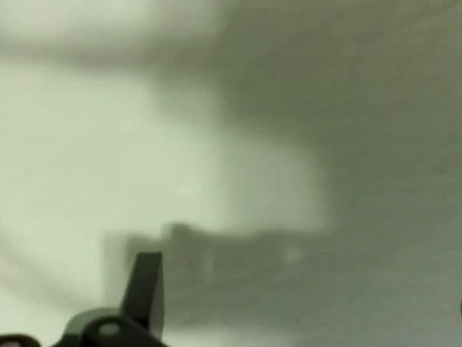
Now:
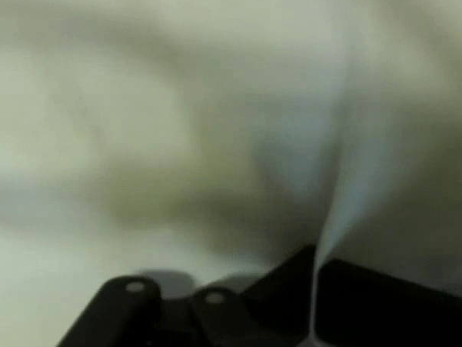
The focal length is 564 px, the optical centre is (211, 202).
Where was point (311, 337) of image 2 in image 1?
on the gripper
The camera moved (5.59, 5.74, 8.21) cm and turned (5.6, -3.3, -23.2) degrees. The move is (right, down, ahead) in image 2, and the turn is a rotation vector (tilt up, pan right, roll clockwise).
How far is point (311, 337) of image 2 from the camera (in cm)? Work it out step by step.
In image 1: it moves with the camera, so can't triangulate
Estimated depth: about 10.3 cm
